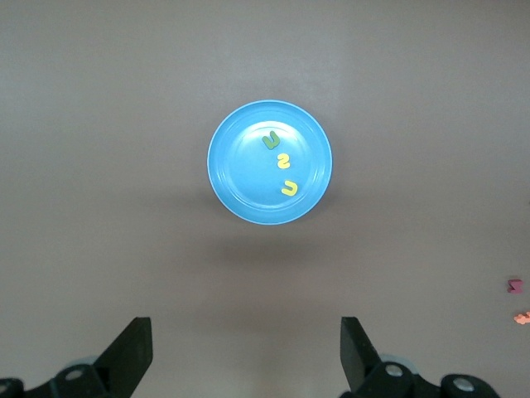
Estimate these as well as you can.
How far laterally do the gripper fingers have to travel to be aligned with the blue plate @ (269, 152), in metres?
0.013 metres to the right
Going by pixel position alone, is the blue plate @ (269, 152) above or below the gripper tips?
above
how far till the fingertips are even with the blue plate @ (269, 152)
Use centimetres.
36.8 centimetres
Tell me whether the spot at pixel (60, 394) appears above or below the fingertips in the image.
below
